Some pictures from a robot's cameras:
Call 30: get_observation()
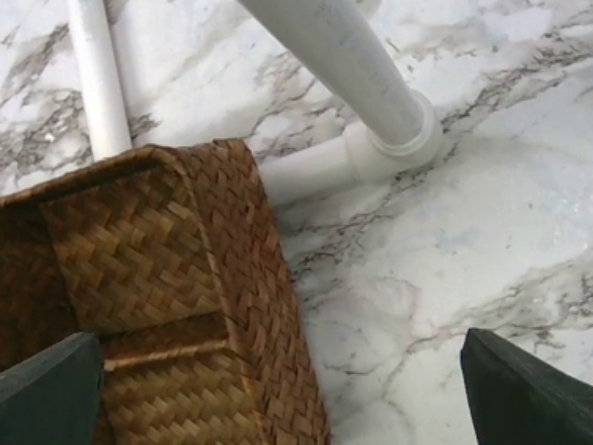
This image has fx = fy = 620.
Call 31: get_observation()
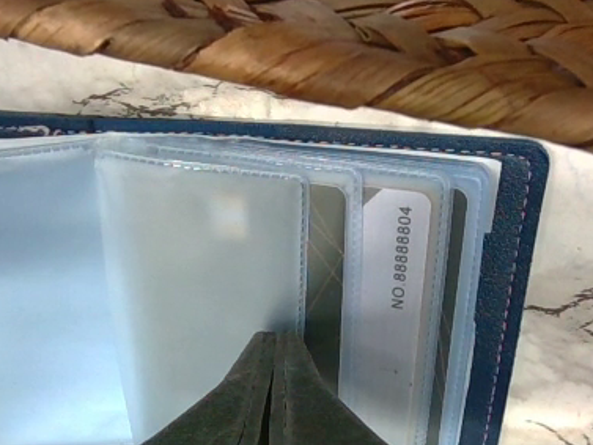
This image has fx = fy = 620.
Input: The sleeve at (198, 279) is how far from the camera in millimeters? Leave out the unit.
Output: 151
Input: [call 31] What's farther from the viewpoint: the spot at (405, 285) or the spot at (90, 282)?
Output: spot at (90, 282)
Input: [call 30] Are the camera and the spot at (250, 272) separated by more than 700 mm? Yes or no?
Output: No.
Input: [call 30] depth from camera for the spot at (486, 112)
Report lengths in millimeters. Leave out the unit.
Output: 335
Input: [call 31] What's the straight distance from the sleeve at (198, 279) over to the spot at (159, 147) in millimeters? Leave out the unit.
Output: 33
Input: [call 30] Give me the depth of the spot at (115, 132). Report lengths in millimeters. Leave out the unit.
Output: 397
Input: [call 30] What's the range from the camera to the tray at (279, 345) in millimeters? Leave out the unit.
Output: 307
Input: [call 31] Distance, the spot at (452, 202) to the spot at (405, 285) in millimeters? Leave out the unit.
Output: 22
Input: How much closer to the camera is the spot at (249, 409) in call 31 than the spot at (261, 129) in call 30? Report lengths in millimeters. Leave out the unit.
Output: 291
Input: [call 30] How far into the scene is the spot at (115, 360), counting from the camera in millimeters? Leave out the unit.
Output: 300
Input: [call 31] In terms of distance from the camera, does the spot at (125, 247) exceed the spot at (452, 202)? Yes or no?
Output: Yes.
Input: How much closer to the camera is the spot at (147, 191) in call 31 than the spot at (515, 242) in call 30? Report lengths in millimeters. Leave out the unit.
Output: 179
